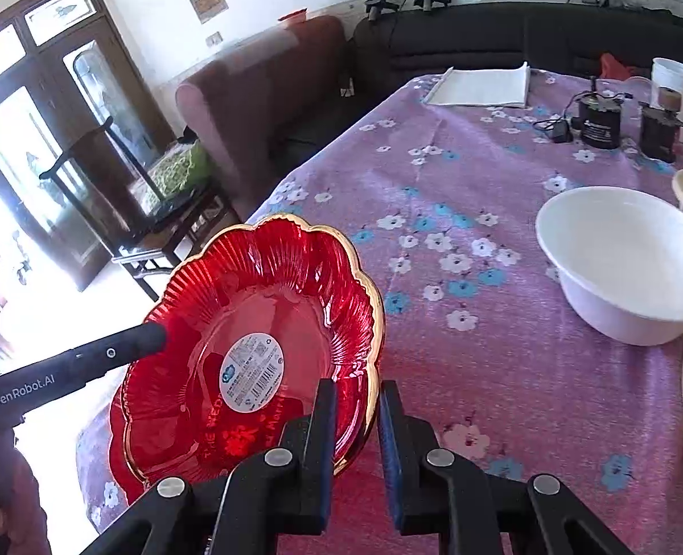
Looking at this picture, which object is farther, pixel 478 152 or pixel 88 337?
pixel 88 337

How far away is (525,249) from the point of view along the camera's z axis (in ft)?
0.847

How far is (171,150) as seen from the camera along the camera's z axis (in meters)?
2.500

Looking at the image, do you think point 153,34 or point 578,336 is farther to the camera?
point 153,34

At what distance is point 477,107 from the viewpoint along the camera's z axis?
18.85 inches

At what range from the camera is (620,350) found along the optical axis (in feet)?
0.569

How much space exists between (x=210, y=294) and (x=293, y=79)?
150.0 centimetres

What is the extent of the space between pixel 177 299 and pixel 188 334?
22mm

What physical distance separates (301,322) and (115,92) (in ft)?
11.102

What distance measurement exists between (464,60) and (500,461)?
59.66 inches

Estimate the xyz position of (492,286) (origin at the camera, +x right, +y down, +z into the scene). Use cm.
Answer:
(11.4, 0.6, 24.7)

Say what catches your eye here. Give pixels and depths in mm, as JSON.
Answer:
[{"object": "white bowl", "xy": [636, 262], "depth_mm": 200}, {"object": "folded white cloth", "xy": [481, 83], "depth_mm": 534}]

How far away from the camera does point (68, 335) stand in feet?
6.504

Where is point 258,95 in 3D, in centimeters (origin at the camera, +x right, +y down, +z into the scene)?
(-34.3, -75.2, 127.8)

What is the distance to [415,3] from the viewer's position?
1.234 metres

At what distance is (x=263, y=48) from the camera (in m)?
1.231

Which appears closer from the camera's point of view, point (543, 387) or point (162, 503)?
point (162, 503)

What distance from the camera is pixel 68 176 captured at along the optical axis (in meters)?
1.926
